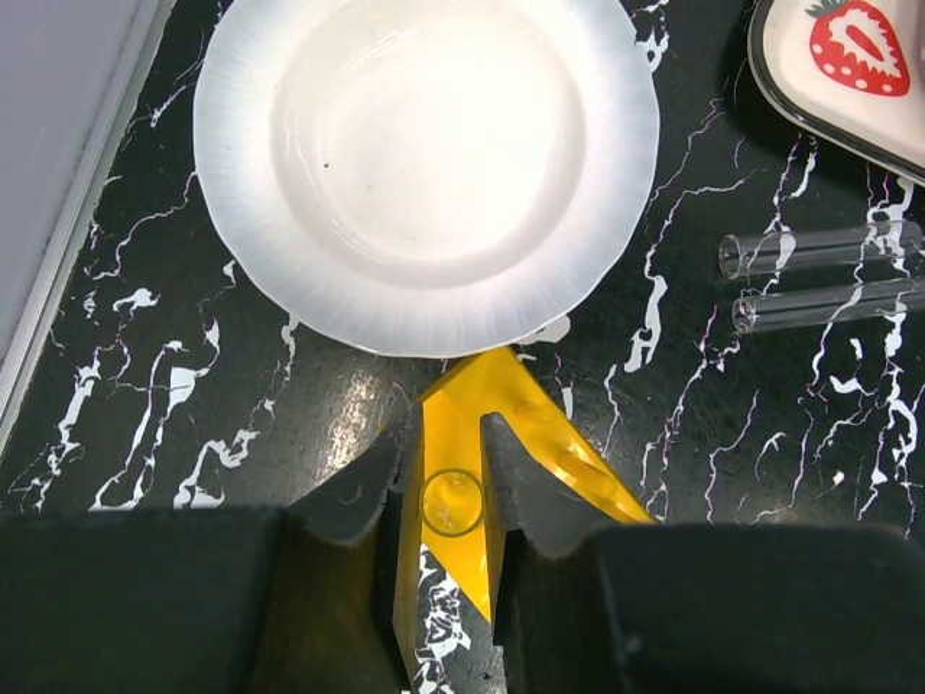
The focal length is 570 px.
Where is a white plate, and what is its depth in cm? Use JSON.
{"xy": [425, 172], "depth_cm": 28.0}
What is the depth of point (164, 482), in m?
0.280
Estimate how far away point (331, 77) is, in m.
0.273
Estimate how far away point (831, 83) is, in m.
0.293
